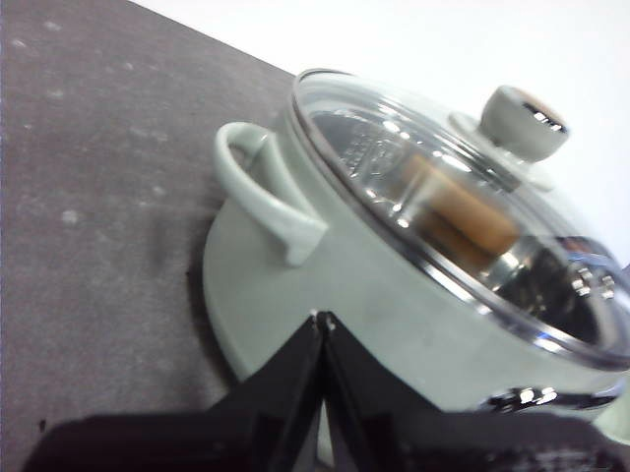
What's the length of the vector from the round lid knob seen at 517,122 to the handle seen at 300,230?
5.2 inches.
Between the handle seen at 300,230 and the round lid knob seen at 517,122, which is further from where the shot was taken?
The round lid knob.
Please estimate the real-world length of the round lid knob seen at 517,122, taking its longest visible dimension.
1.7 inches.
